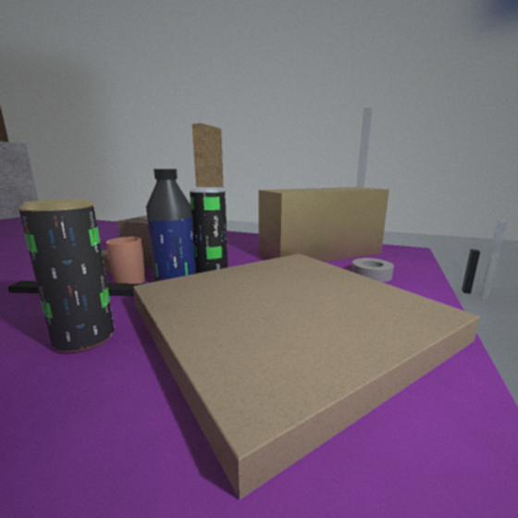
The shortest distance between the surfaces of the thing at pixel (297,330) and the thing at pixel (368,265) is 5 cm.
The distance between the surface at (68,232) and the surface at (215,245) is 22 cm.
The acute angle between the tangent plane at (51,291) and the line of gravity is 0 deg.
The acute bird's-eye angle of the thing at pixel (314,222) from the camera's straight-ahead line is 67 deg.
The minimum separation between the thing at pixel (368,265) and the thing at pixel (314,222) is 6 cm.
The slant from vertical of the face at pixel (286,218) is 0 deg.
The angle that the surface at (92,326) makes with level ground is 90 deg.
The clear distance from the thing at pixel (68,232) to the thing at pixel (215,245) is 16 cm.
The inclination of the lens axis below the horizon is 17 deg.
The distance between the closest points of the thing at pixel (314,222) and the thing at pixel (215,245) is 8 cm.
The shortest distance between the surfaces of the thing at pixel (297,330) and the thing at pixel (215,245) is 4 cm.
